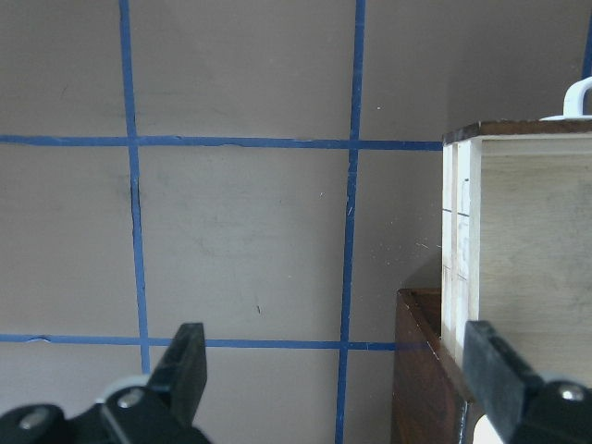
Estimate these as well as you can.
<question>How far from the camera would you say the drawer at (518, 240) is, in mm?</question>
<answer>Roughly 369 millimeters.</answer>
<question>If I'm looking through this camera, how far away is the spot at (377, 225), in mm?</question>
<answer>486 millimeters.</answer>
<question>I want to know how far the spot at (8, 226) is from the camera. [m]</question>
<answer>Around 0.487 meters.</answer>
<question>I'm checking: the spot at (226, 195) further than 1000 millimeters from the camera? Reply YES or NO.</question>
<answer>NO.</answer>
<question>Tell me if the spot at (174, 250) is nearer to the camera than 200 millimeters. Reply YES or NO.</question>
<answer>NO.</answer>
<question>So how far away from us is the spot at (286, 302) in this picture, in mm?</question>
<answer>The depth is 505 millimeters.</answer>
